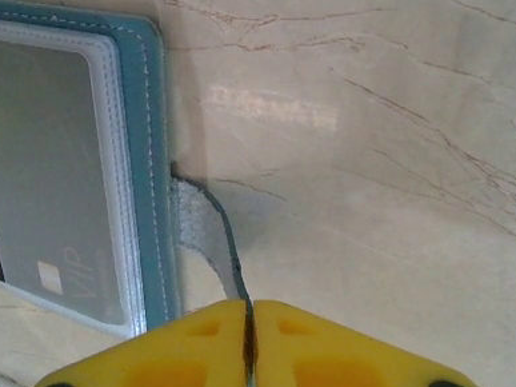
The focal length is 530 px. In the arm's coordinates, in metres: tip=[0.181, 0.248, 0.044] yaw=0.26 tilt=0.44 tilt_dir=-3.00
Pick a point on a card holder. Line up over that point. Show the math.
Card holder: at (151, 155)
Spot straight below the gripper: (313, 224)
Error right in the image ~ -0.040 m
Error up in the image ~ 0.012 m
Image right, in the arm's axes = (cos(yaw), sin(yaw)) = (cos(0.26), sin(0.26)) = (0.966, 0.257)
Image up, in the arm's axes = (-sin(yaw), cos(yaw)) = (-0.257, 0.966)
Move = error right * image right + error up * image up = -0.040 * (0.966, 0.257) + 0.012 * (-0.257, 0.966) = (-0.042, 0.001) m
New position = tip + move = (0.181, 0.248) + (-0.042, 0.001) = (0.139, 0.249) m
Length of the move = sqrt((-0.042)**2 + 0.001**2) = 0.042 m
Lined up before the move (within 0.02 m)? 0.042 >= 0.02, so no
